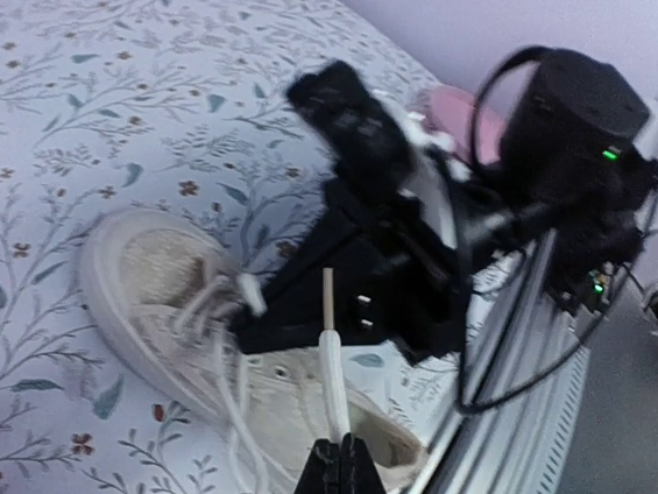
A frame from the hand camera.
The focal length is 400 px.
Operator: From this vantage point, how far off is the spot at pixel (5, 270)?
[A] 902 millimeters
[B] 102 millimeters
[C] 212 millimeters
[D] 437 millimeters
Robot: C
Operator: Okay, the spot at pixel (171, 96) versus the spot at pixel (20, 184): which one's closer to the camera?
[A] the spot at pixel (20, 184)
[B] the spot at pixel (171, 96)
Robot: A
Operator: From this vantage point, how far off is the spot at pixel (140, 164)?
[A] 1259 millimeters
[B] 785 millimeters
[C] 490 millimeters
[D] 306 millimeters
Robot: D
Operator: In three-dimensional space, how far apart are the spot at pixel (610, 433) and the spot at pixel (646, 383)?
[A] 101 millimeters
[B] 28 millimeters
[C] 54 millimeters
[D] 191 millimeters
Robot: D
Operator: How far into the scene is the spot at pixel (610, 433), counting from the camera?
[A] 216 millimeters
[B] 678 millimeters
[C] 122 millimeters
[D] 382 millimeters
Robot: D
